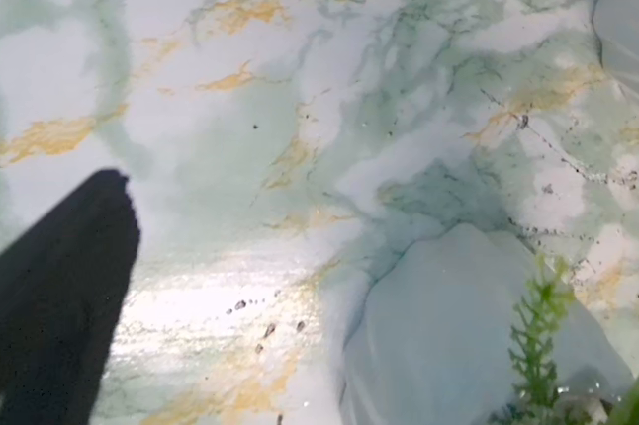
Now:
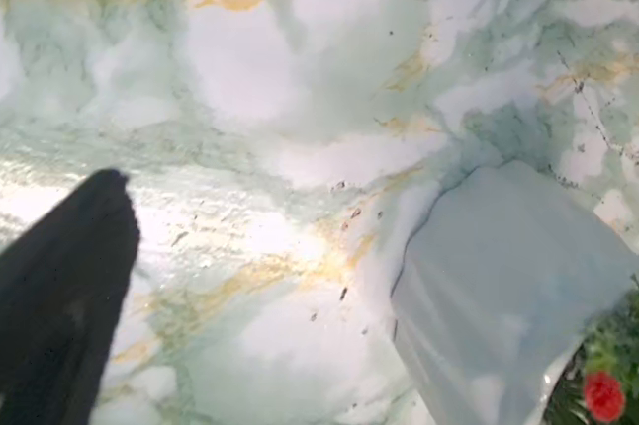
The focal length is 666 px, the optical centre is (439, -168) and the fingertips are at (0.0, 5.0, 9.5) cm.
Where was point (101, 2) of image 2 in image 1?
out of view
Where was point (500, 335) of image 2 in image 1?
out of view
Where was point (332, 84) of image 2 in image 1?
[199, 200]
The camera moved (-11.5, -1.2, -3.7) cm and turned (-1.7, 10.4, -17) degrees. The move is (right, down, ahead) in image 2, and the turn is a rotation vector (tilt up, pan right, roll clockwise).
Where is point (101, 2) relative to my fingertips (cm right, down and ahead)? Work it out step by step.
Same point in image 1: out of view, so can't triangulate
Estimated depth ≈ 20.9 cm
Right of the camera ≈ -10.7 cm
Down from the camera ≈ 5.0 cm
Offset = (right, down, depth) - fingertips = (-10.7, 5.0, 20.9) - (0.0, 5.0, 9.5) = (-10.7, 0.0, 11.4) cm
Between the fingers? no
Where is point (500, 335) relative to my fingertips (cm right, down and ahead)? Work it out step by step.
Same point in image 1: out of view, so can't triangulate
Estimated depth ≈ 22.1 cm
Right of the camera ≈ 2.0 cm
Down from the camera ≈ 15.7 cm
Offset = (right, down, depth) - fingertips = (2.0, 15.7, 22.1) - (0.0, 5.0, 9.5) = (2.0, 10.7, 12.6) cm
Between the fingers? no
